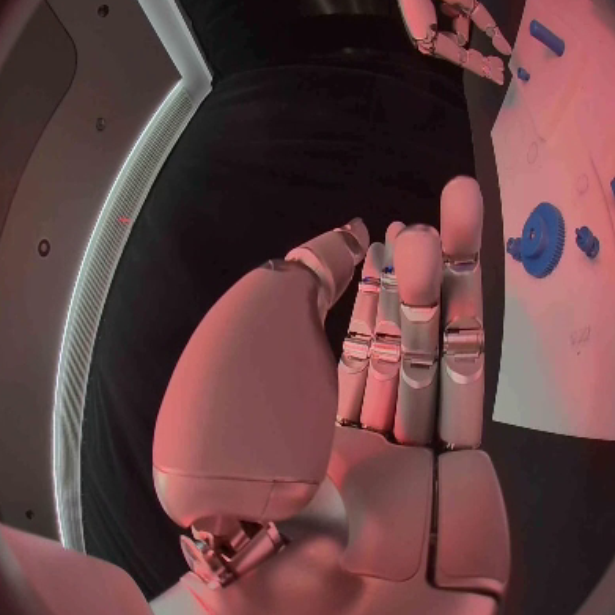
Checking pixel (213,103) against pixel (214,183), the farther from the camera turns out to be pixel (213,103).
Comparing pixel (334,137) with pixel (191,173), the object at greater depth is pixel (191,173).
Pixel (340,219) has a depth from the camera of 67.6 centimetres.
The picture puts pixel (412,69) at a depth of 71.0 centimetres.
